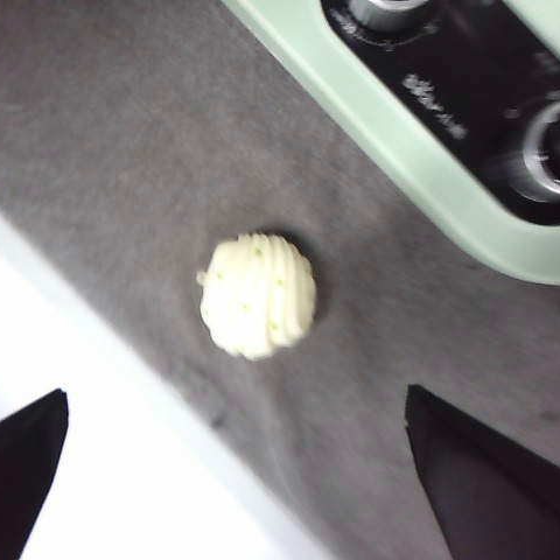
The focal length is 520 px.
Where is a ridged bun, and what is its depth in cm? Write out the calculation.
Position in the image: (257, 294)
Edges: (250, 235), (265, 357)
Span in the image = √((265 − 250)² + (357 − 235)²) = 123 px
Physical span ≈ 5.8 cm
Depth = focal length × physical span ÷ span in the image = 520 × 5.8 ÷ 123 = 24.5 cm
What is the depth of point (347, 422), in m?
0.262
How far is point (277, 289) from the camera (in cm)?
23.4
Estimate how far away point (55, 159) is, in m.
0.268
